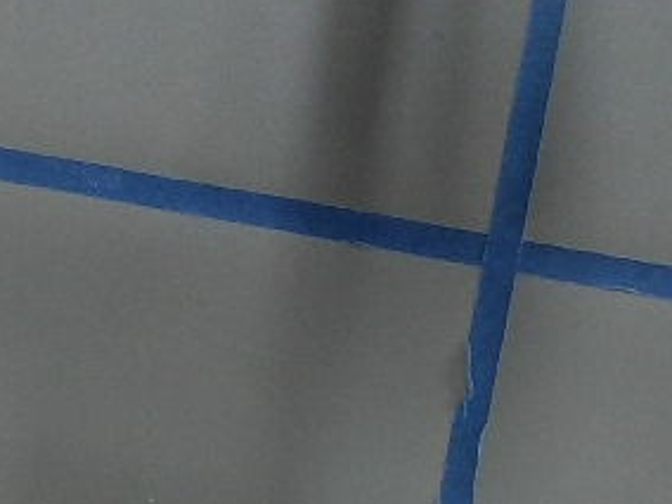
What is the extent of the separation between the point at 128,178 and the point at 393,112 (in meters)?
0.08

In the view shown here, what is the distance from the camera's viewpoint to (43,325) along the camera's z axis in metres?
0.33

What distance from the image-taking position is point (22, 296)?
1.080 ft

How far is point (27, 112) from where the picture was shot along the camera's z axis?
1.083ft

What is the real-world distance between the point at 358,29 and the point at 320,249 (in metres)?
0.07

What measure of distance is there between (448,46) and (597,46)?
4.3 cm

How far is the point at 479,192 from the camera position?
0.32 metres

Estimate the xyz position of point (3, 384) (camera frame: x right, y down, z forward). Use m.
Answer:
(-0.101, 0.040, 0.329)

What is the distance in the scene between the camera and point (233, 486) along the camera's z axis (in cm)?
32.6

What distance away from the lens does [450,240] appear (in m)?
0.32

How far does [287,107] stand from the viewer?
32.7 centimetres

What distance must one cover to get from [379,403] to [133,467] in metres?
0.08

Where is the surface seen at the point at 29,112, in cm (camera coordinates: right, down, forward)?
(-9.3, -4.2, 33.0)

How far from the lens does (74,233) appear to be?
0.33 m

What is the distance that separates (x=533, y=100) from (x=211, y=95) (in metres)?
0.10

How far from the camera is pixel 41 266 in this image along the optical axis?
329mm

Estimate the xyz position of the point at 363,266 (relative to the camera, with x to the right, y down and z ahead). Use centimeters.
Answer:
(0.8, 0.4, 32.5)

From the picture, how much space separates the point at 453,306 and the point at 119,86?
0.393ft
